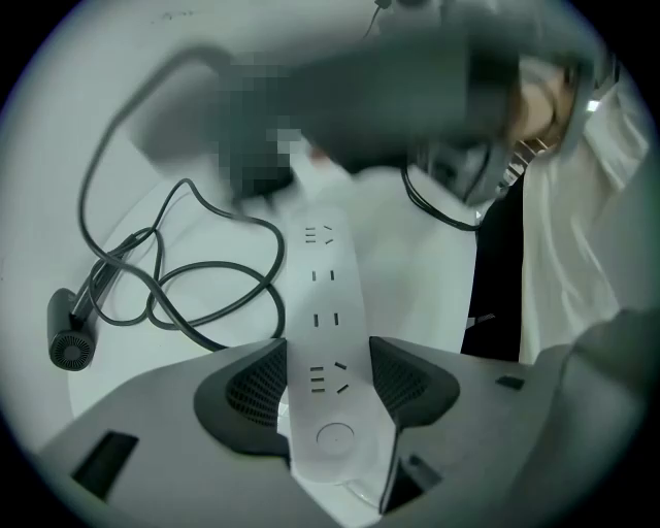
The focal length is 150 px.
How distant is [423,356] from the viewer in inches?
2.38

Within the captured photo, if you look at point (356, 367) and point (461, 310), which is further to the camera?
point (461, 310)

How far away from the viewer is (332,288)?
98 mm

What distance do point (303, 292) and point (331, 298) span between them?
0.059 ft

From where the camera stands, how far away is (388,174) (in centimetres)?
22.6

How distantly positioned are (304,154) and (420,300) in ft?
0.925

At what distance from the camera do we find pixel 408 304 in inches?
5.18

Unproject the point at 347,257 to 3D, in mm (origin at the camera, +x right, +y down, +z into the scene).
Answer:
(12, -4, 105)

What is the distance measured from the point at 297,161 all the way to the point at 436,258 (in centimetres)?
24.7

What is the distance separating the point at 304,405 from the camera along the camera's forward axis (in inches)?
2.71

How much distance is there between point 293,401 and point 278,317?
0.208 ft

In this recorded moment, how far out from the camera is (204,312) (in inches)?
4.46

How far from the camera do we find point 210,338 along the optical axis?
105 millimetres

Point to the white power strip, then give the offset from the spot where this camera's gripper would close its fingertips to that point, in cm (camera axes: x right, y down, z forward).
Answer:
(326, 295), offset (-1.0, -3.3, -1.4)

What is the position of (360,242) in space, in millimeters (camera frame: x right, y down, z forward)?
(31, -21, 159)

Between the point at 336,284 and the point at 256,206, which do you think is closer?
the point at 336,284

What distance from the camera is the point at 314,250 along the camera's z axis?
0.106 metres

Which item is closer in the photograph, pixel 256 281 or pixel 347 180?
pixel 256 281
